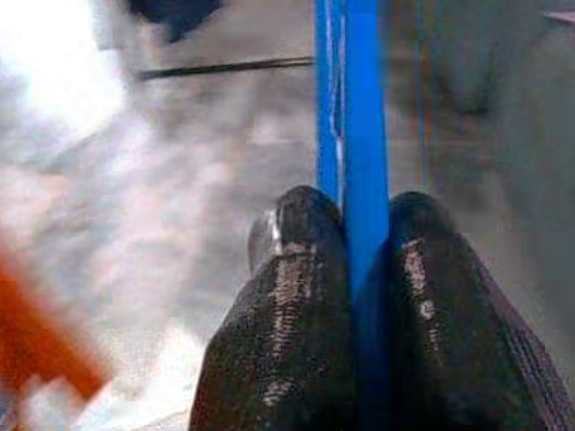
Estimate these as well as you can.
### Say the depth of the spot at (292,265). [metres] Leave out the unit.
0.071

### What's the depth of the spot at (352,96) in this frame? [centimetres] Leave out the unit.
8.6

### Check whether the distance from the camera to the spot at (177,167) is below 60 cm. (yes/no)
no

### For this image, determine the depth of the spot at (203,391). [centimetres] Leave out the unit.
6.1

